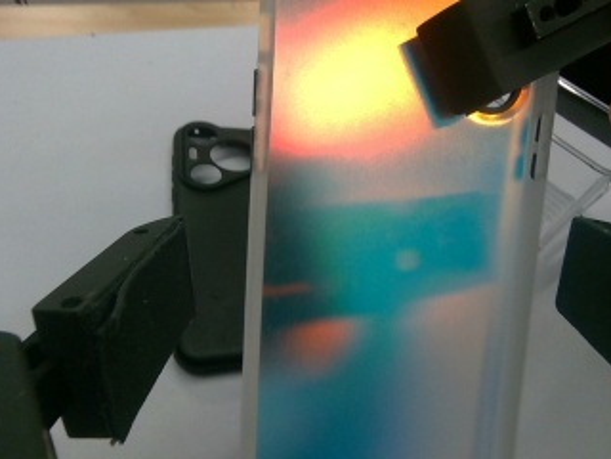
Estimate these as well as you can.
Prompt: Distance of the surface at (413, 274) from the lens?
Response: Somewhere near 4.2 inches.

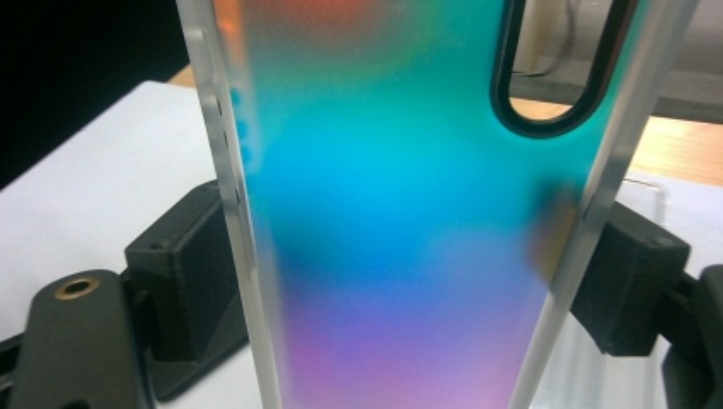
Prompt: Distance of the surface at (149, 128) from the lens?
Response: Somewhere near 19.6 inches.

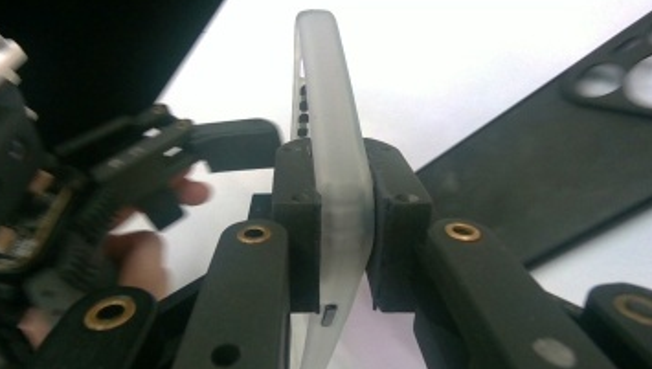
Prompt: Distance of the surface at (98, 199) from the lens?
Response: Somewhere near 6.5 inches.

